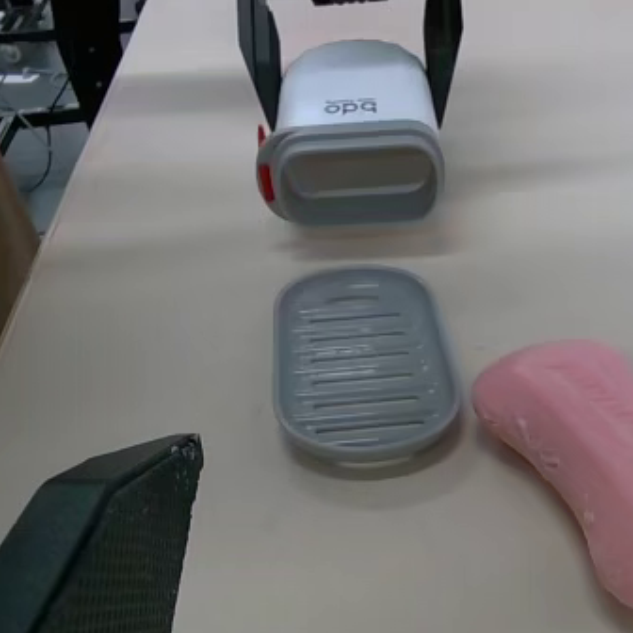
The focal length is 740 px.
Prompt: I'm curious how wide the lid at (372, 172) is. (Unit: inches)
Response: 1.5 in

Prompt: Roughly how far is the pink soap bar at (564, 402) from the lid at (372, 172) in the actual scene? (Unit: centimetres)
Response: 14.4 cm

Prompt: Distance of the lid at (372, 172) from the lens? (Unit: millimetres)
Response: 282 mm

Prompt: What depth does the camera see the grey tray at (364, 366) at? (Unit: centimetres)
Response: 21.7 cm

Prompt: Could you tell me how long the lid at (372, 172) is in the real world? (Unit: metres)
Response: 0.071 m

